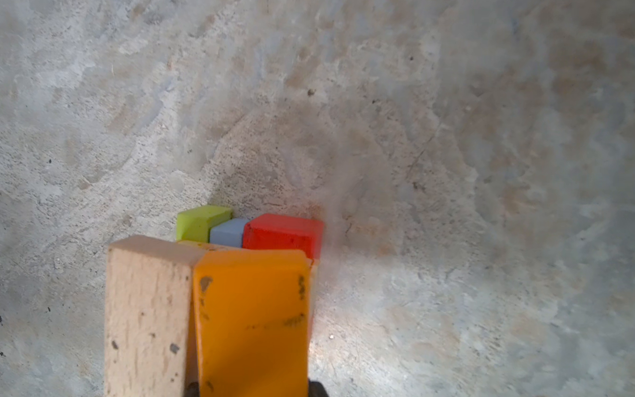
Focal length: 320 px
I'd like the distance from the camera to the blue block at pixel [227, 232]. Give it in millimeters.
Depth: 125 mm.
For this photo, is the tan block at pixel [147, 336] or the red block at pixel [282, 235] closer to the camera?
The tan block is closer to the camera.
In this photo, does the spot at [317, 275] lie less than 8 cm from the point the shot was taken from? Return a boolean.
false
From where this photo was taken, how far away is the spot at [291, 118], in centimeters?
Approximately 14.7 cm.
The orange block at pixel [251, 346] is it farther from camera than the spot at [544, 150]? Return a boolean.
false
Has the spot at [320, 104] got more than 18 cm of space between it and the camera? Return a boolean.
false
